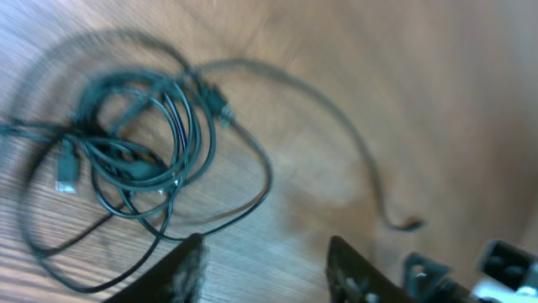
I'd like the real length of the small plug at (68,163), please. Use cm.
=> 3.1 cm
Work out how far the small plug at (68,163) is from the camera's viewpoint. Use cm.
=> 15.8 cm
